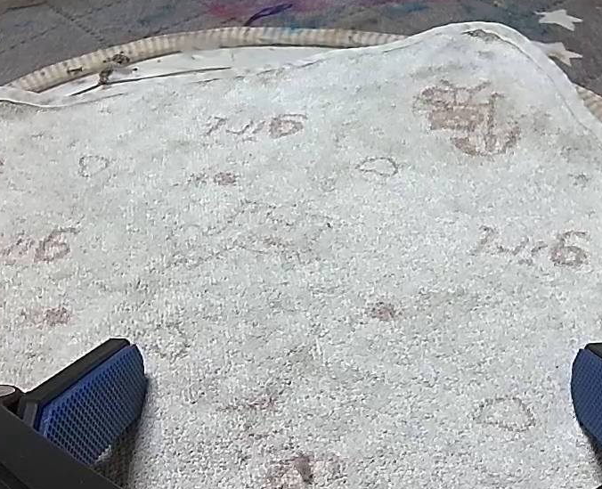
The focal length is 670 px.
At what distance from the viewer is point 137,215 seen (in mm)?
198

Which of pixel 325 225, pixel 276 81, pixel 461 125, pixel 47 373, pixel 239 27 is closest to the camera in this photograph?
pixel 47 373

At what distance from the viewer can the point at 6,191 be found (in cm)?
20.9

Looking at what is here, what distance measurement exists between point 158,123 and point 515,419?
0.521ft

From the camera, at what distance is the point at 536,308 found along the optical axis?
0.16 m

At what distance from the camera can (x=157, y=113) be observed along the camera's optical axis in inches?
9.39

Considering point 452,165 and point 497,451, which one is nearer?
point 497,451

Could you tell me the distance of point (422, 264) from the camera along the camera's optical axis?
0.585 feet

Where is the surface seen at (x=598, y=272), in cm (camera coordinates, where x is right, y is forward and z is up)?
(8.2, 17.1, -0.9)

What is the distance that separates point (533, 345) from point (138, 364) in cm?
9.4

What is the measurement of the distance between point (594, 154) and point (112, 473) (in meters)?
0.18

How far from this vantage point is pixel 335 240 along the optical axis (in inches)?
7.34

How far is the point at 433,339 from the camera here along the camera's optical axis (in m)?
0.16

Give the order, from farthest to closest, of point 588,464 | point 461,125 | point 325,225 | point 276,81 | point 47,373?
1. point 276,81
2. point 461,125
3. point 325,225
4. point 47,373
5. point 588,464

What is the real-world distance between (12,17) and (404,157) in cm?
23.4

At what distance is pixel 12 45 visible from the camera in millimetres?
291

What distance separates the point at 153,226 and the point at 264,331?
5.3 centimetres

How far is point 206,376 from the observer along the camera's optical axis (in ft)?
0.51

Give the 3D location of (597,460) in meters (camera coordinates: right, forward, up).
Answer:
(0.064, 0.131, -0.049)

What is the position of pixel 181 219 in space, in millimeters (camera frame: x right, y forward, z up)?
(-36, 195, 7)

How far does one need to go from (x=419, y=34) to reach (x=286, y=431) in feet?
0.61

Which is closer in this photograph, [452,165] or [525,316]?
[525,316]

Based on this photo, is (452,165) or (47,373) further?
(452,165)
